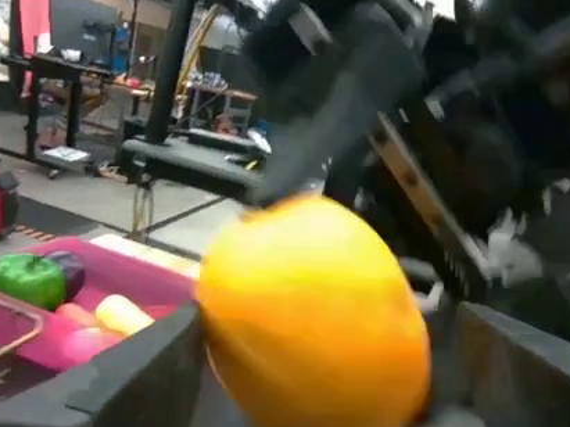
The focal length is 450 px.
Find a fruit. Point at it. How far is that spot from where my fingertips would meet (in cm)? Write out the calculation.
Where the fingertips would meet: pixel (334, 321), depth ~ 11.0 cm
Fruit: pixel (314, 322), depth ~ 9.8 cm
Ahead = object depth - fingertip depth = 9.8 - 11.0 = -1.2 cm
Right of the fingertips ~ -0.5 cm
Down from the fingertips ~ -0.2 cm
Distance = sqrt(ahead**2 + right**2 + down**2) = sqrt((-1.2)**2 + (-0.5)**2 + (-0.2)**2) = 1.3 cm
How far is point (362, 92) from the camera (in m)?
0.140
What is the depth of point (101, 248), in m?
0.624
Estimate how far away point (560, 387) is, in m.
0.070
